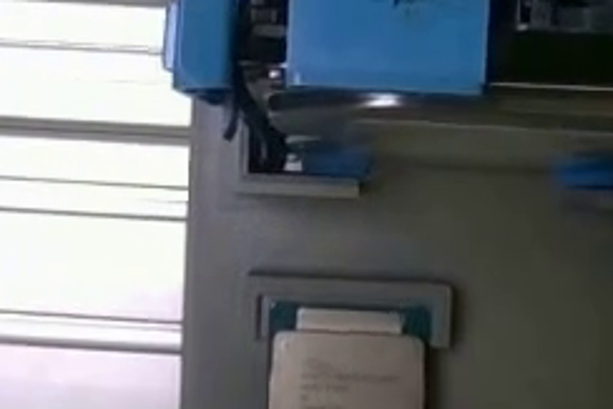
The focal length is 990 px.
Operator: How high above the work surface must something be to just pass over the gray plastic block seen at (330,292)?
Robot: The top of the gray plastic block seen at (330,292) is 17 millimeters above the work surface.
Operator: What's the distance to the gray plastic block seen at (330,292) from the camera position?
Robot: The gray plastic block seen at (330,292) has a depth from the camera of 274 millimeters.
